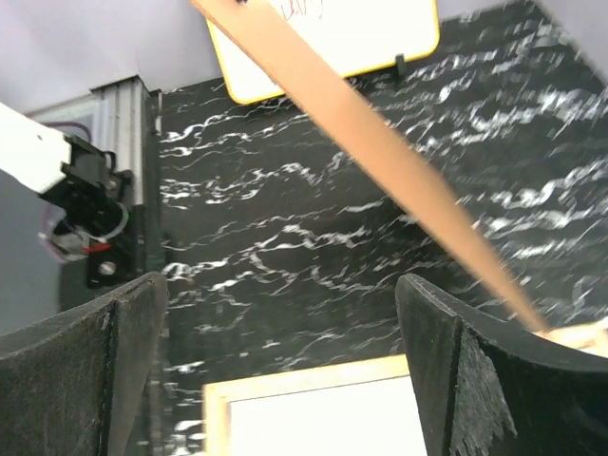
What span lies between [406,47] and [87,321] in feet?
2.233

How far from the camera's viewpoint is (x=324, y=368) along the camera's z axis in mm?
455

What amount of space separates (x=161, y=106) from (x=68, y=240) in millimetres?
285

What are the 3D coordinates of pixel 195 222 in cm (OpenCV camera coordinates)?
(-15.8, -0.8, 59.8)

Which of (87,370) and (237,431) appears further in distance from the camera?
(237,431)

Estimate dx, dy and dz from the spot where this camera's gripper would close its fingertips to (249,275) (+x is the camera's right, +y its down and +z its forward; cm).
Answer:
(-6.3, 4.4, 39.4)

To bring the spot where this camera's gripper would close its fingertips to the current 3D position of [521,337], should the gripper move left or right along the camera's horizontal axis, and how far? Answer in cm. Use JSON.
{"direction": "right", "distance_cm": 5.4}

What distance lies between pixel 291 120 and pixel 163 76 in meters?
0.298

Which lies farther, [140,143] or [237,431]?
[140,143]

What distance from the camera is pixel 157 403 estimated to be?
474 mm

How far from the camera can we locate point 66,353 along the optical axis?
83mm

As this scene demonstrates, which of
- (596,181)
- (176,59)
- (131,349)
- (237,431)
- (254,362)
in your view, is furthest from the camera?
(176,59)

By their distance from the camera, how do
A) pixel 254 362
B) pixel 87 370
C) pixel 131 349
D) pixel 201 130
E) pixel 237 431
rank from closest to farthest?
pixel 87 370 < pixel 131 349 < pixel 237 431 < pixel 254 362 < pixel 201 130

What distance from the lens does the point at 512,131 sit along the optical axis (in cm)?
60.0

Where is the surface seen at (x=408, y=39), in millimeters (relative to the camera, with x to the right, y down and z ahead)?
(165, -300, 656)

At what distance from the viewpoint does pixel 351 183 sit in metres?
0.594

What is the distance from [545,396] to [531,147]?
2.002 feet

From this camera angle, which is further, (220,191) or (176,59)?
(176,59)

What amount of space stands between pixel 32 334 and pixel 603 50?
0.799m

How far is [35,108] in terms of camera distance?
0.784 m

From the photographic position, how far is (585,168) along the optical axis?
0.554 metres

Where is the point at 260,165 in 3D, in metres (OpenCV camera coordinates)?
(-0.067, -0.095, 0.634)

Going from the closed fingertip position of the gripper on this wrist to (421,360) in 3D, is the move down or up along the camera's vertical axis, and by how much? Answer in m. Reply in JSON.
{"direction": "down", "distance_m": 0.019}

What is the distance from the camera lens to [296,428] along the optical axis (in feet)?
1.439

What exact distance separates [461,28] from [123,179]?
2.071 ft

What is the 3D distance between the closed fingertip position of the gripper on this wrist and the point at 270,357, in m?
0.363

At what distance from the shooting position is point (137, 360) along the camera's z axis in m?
0.120
